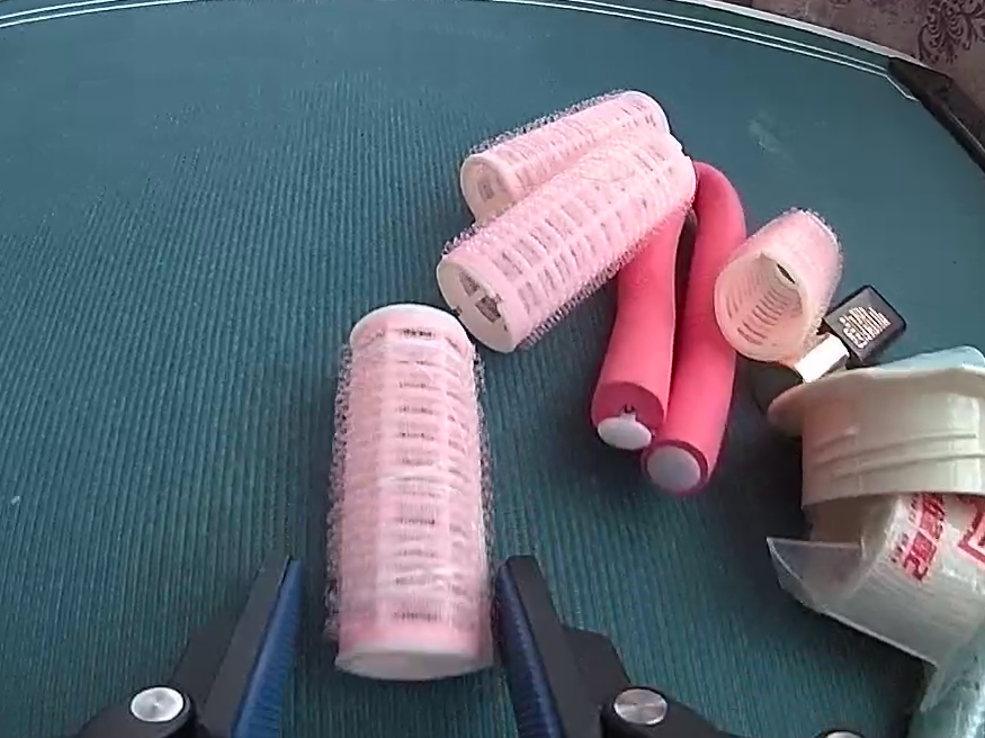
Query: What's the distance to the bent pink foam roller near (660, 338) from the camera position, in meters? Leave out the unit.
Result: 0.147
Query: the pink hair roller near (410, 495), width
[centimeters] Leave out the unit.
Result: 2.9
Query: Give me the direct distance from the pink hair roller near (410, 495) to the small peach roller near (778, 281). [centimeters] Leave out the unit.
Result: 10.2
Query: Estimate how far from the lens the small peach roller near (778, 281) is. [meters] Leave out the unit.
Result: 0.145
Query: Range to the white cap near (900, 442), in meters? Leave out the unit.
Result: 0.111
